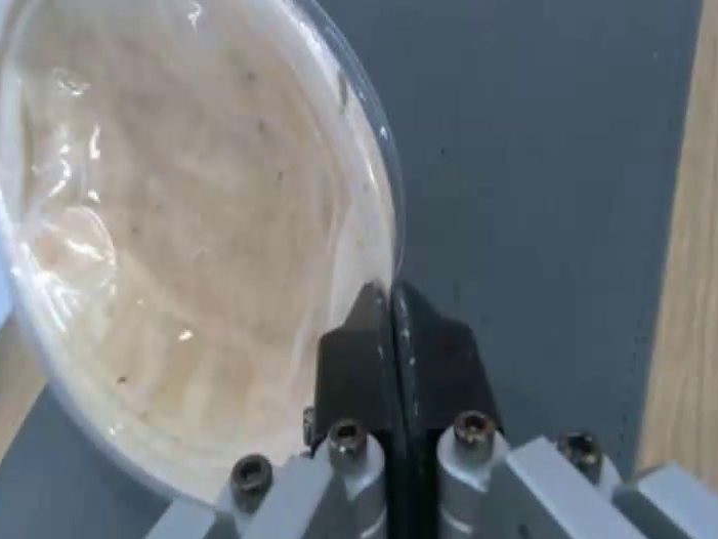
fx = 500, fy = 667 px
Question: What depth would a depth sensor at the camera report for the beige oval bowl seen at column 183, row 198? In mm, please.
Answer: about 175 mm

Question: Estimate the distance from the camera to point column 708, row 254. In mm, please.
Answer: about 132 mm

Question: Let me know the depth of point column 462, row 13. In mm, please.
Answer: about 260 mm

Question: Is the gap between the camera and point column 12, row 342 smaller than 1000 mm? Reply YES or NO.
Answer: YES

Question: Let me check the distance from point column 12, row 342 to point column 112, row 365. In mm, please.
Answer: about 404 mm

